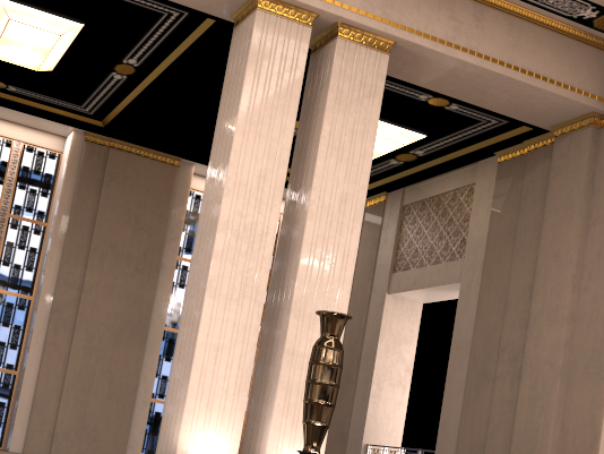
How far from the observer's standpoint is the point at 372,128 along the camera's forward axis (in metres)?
11.9

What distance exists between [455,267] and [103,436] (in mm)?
6500

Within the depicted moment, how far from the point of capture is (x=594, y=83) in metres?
13.3

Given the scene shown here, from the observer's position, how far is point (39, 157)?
17537 mm

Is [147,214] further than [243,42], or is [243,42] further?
[147,214]

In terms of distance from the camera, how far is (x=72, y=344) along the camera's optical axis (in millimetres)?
16636

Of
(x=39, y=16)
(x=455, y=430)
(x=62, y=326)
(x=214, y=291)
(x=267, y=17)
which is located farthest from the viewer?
(x=62, y=326)

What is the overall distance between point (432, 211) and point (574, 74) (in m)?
4.15

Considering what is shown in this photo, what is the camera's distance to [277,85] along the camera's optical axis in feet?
37.6

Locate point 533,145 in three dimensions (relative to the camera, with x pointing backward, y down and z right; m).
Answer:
(-14.59, -1.11, 3.21)

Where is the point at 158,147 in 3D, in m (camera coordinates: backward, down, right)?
(-17.58, -1.39, -2.52)

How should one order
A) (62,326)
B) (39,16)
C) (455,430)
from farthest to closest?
1. (62,326)
2. (455,430)
3. (39,16)

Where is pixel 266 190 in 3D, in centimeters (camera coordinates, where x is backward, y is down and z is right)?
(-1121, -40, -40)

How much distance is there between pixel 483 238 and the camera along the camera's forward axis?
596 inches

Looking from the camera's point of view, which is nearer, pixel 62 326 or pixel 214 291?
pixel 214 291

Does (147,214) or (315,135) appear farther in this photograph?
(147,214)

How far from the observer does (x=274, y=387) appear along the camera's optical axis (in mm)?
11000

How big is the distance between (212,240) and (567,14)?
17.5 ft

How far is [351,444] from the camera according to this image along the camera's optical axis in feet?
55.6

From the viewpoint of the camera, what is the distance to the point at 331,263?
37.5ft

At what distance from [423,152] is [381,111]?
1693 mm

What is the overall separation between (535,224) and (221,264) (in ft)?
17.0

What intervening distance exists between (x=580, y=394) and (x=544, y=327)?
106 cm
